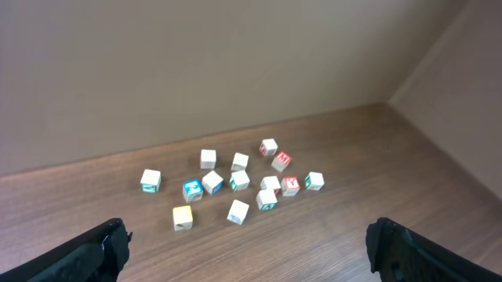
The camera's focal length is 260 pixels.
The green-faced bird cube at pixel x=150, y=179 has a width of 3.4 cm.
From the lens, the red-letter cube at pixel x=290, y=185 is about 54.1 cm away.
